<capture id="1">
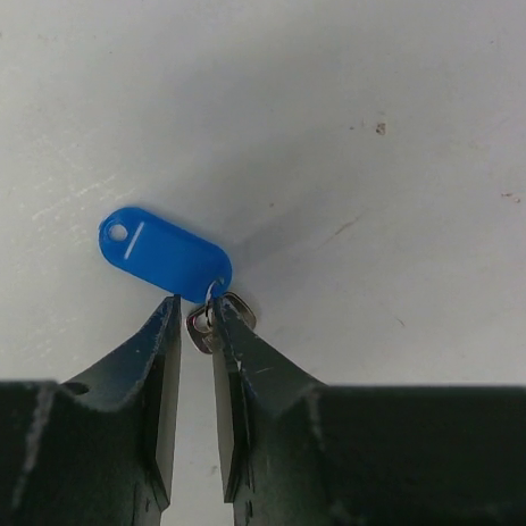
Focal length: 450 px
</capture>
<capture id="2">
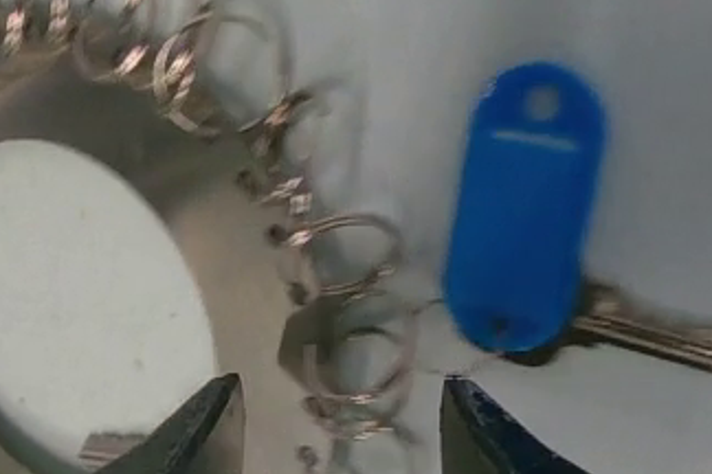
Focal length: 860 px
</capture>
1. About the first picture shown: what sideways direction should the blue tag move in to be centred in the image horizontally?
right
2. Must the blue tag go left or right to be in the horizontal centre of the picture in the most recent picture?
left
